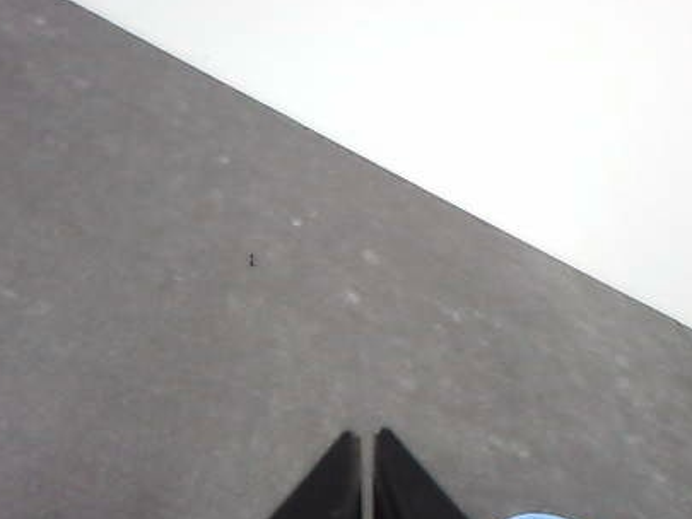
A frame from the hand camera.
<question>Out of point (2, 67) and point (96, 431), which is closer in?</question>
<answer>point (96, 431)</answer>
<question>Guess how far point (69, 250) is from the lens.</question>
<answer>approximately 16.4 inches</answer>
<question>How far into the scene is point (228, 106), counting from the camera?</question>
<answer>approximately 27.0 inches</answer>
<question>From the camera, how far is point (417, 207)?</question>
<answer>approximately 28.9 inches</answer>
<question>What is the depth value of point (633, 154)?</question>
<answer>approximately 30.1 inches</answer>
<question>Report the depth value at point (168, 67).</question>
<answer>approximately 26.9 inches</answer>
